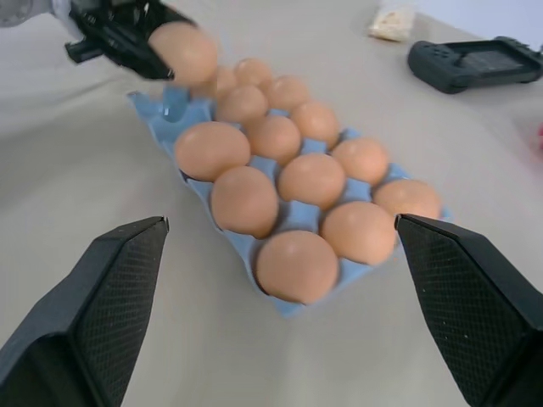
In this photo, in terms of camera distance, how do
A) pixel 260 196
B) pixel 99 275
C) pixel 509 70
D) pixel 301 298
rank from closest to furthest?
pixel 99 275 < pixel 301 298 < pixel 260 196 < pixel 509 70

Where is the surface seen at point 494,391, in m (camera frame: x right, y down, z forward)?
(0.043, 0.036, 0.062)

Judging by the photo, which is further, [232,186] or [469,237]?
[232,186]

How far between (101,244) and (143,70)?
20.6 centimetres

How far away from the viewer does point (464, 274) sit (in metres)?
0.07

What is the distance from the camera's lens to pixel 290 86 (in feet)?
0.95

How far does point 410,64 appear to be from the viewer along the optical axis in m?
0.45

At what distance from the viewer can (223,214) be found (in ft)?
0.63

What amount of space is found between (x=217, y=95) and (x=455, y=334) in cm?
25.8

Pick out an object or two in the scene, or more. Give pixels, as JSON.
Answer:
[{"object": "carton", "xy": [166, 111]}]

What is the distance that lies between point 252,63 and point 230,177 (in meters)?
0.17

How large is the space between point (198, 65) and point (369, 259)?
0.19 meters

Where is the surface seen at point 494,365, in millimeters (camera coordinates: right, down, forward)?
(42, 31, 62)

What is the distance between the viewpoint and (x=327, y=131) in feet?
0.84

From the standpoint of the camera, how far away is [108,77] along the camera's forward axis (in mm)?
360

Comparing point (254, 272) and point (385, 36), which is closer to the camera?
point (254, 272)

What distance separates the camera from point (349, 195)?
0.22 m

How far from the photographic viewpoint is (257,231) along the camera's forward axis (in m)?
0.19
